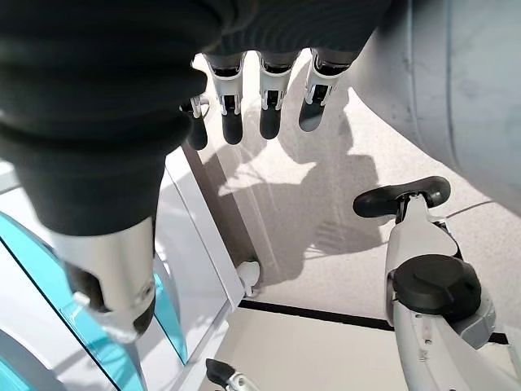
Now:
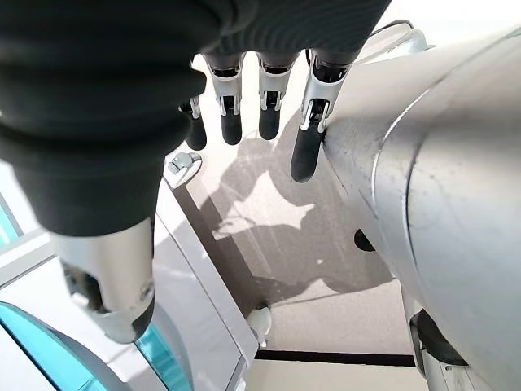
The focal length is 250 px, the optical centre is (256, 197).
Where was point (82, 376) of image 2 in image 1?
hidden
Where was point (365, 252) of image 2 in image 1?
[361, 218]
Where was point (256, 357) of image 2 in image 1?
[241, 304]
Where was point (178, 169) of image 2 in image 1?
hidden
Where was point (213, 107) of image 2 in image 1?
hidden
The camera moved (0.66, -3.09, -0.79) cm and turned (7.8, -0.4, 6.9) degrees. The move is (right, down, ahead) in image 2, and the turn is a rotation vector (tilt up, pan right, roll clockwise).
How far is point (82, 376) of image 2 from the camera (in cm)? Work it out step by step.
In image 1: hidden, so can't triangulate
Depth by eye ≈ 37.2 cm
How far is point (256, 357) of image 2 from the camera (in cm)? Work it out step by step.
In image 1: (241, 304)
Lens distortion: small
Without the rotation = (241, 304) rotated by (-7.8, 0.4, -6.9) degrees = (258, 348)
Parallax in y = 348 − 357 = -9 px, too small to triangulate
Depth by eye ≈ 92.6 cm
